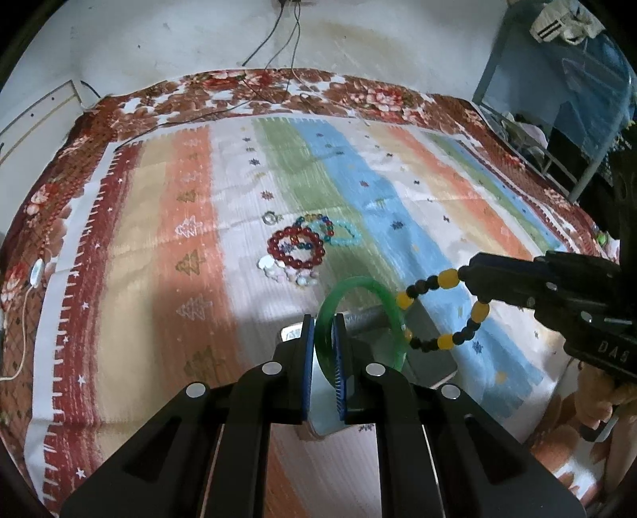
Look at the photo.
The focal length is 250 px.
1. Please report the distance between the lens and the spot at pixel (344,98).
Approximately 803 mm.
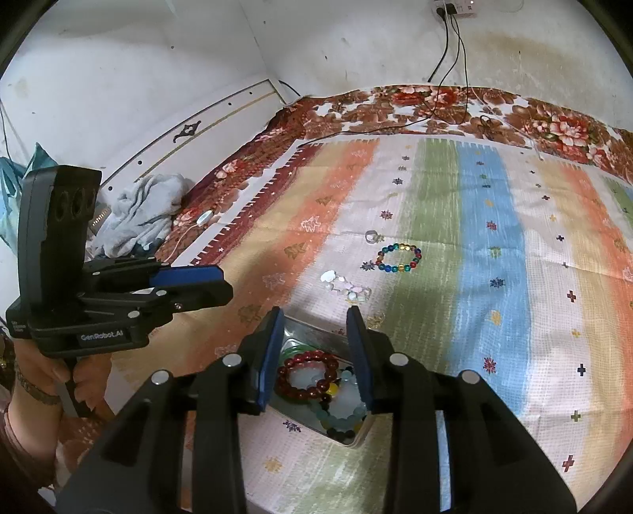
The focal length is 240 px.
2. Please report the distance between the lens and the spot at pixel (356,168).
Approximately 557 mm.
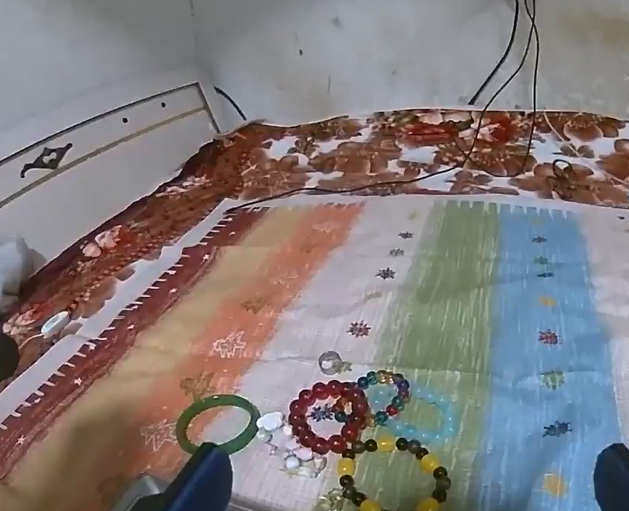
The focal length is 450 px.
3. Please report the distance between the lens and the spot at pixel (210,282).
Approximately 615 mm.
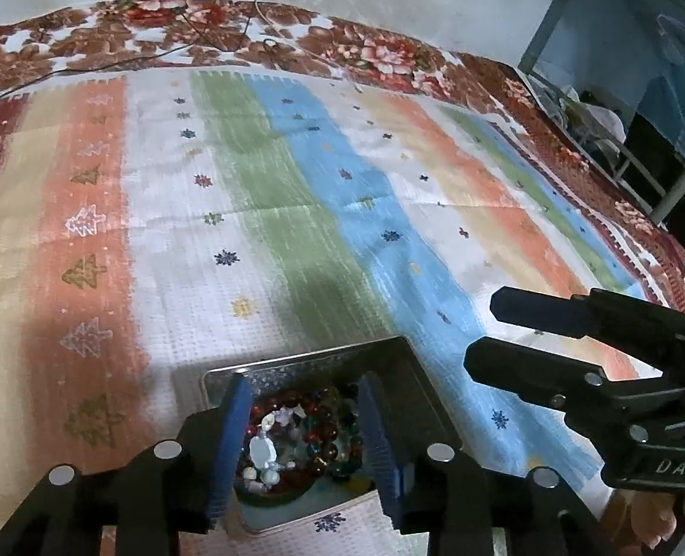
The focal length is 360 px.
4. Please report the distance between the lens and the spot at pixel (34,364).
Approximately 187 mm.
